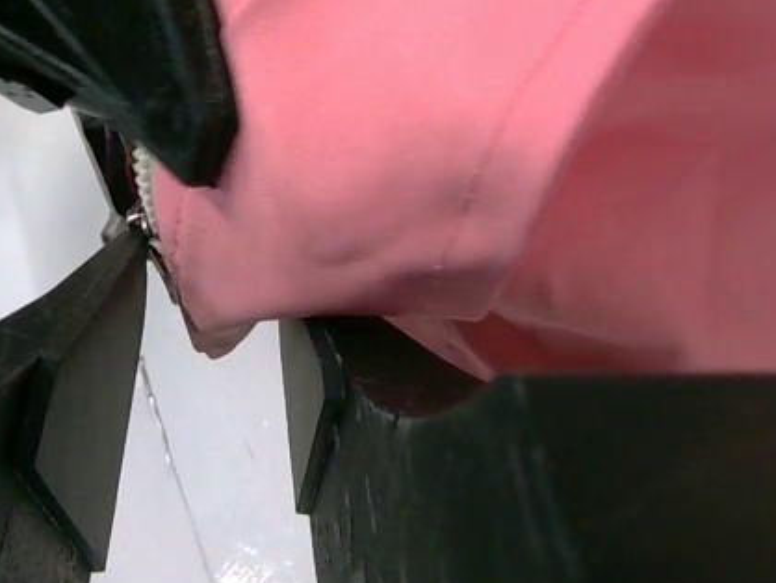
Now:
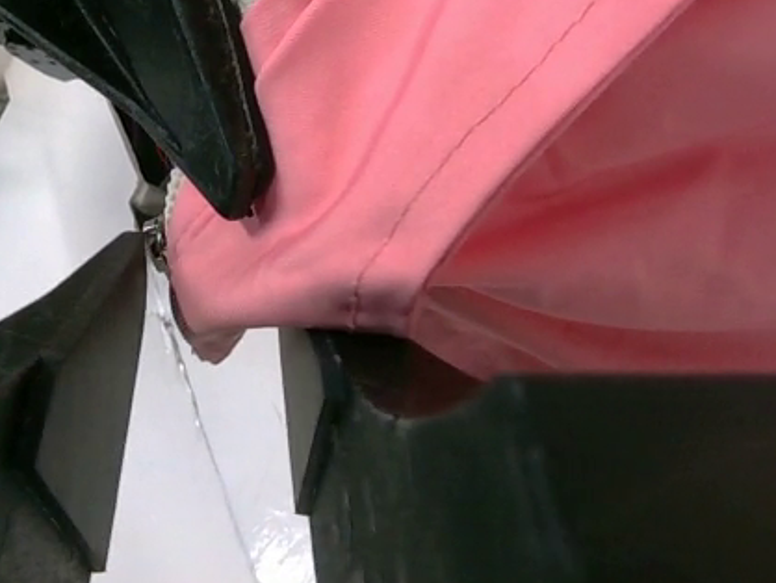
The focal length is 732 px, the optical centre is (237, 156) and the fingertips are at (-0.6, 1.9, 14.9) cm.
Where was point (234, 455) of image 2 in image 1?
[204, 492]
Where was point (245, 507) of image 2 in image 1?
[215, 544]
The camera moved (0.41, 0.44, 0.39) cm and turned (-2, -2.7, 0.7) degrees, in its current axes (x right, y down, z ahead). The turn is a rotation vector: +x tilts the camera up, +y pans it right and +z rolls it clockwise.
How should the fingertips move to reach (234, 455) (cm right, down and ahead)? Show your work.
Same point in image 1: (204, 492)
Lens distortion: small
With the camera's turn undone = (204, 492) rotated by (2, 2.7, -0.7) degrees = (243, 461)
Disparity in x = 243 - 234 = 9 px, too small to triangulate
Depth by eye: about 37.8 cm
Right of the camera: about -0.1 cm
Down from the camera: about 15.6 cm
From the fingertips = (right, down, depth) - fingertips = (-0.1, 15.6, 37.8) - (-0.6, 1.9, 14.9) = (0.5, 13.7, 22.9) cm
Between the fingers? no
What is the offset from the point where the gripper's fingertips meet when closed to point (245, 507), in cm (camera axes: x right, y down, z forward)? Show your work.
Same point in image 1: (215, 544)
Lens distortion: small
With the camera's turn undone = (215, 544) rotated by (2, 2.7, -0.7) degrees = (254, 512)
Disparity in x = 254 - 245 = 9 px, too small to triangulate
Depth by eye: about 36.1 cm
Right of the camera: about 0.4 cm
Down from the camera: about 17.5 cm
From the fingertips = (right, down, depth) - fingertips = (0.4, 17.5, 36.1) - (-0.6, 1.9, 14.9) = (1.0, 15.6, 21.2) cm
Between the fingers? no
